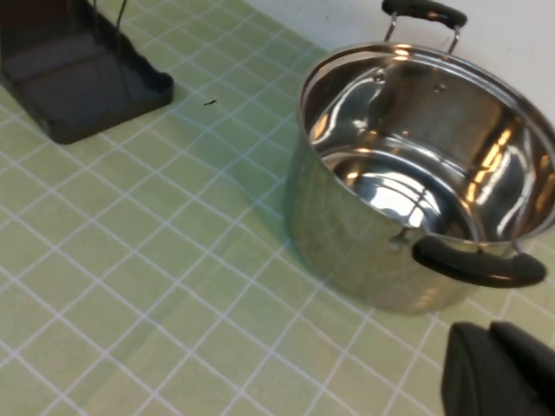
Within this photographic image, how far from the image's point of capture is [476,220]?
0.519 metres

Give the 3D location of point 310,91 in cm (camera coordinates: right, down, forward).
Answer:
(2.9, -10.9, 44.6)

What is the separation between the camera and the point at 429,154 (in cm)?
55.2

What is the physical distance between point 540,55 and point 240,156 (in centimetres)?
33.7

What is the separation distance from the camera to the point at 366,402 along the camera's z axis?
409 mm

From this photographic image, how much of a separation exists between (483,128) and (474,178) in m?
0.049

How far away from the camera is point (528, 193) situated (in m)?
0.465

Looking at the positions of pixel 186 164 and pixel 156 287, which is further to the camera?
pixel 186 164

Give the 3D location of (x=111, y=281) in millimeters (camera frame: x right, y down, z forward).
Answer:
(-134, 50, 430)

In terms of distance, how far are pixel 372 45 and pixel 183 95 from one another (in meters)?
0.216

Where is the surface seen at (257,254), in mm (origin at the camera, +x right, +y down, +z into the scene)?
(-16, 32, 474)

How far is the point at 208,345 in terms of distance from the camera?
0.413 m

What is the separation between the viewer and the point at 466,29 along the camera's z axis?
0.592 meters

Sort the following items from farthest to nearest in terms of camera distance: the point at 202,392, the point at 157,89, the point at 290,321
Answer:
the point at 157,89
the point at 290,321
the point at 202,392

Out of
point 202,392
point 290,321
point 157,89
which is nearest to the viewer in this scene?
point 202,392

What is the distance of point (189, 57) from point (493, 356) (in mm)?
594

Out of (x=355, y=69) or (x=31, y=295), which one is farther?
(x=355, y=69)

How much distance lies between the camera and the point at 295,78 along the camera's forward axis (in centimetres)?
64.9

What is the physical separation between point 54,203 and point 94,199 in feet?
0.111

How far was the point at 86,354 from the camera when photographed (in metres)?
0.391

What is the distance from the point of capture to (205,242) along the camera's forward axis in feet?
1.547

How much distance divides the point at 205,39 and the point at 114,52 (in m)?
0.114
